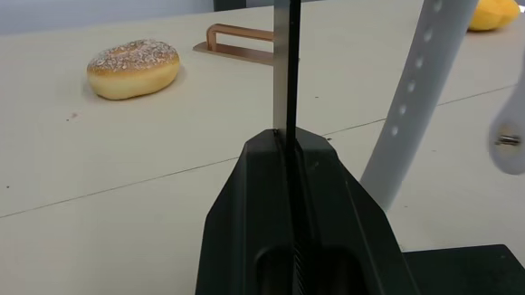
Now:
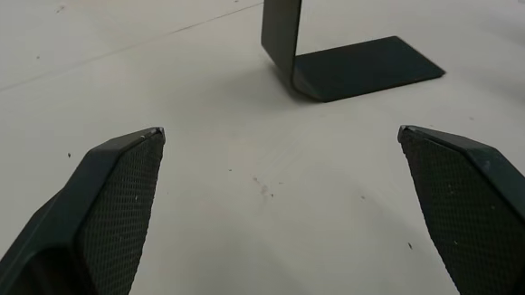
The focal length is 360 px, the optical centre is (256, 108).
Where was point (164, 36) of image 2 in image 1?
[153, 181]
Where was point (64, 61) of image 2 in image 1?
[28, 199]
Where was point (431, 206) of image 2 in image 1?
on the gripper
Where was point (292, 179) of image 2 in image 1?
out of view
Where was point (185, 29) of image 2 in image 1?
[182, 173]
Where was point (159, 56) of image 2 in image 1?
[132, 215]
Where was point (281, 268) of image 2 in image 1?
out of view
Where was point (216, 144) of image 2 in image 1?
out of view
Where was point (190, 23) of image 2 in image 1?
[193, 163]
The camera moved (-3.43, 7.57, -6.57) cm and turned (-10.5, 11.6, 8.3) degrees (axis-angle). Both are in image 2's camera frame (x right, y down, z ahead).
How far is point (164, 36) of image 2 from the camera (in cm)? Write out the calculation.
Match in image 1: (153, 181)
Lens distortion: small
Without the rotation = (153, 181) rotated by (10.5, -11.6, -8.3) degrees = (80, 137)
Parallax in y = 137 − 36 = 101 px
Pixels from centre = 137 − 108 = 29 px
Depth = (focal length × move down − pixels from centre × move ahead) ÷ parallax = (360 × 7.57 − 29 × (-6.57)) ÷ 101 = (2725.2 − (-190.53)) ÷ 101 = 2915.73 ÷ 101 = 28.9 cm
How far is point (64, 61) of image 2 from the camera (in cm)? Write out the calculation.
Match in image 1: (28, 199)
Lens distortion: small
Without the rotation = (28, 199) rotated by (10.5, -11.6, -8.3) degrees = (-64, 181)
Parallax in x = -64 − 64 = -128 px
Pixels from centre = -64 − 256 = -320 px
Depth = (focal length × move right − pixels from centre × move ahead) ÷ parallax = (360 × (-3.43) − (-320) × (-6.57)) ÷ (-128) = (-1234.8 − 2102.4) ÷ (-128) = -3337.2 ÷ (-128) = 26.1 cm
